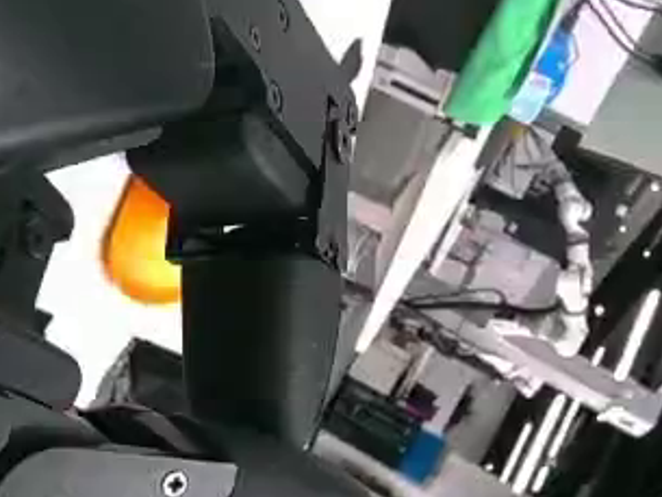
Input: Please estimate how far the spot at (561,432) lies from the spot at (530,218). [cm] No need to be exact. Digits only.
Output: 300
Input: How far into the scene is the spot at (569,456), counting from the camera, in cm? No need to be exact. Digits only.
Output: 516
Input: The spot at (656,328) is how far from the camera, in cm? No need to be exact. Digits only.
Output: 509
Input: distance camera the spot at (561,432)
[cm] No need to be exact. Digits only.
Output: 516
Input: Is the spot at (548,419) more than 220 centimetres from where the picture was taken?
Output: yes
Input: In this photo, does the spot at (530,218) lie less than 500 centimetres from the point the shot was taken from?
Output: yes
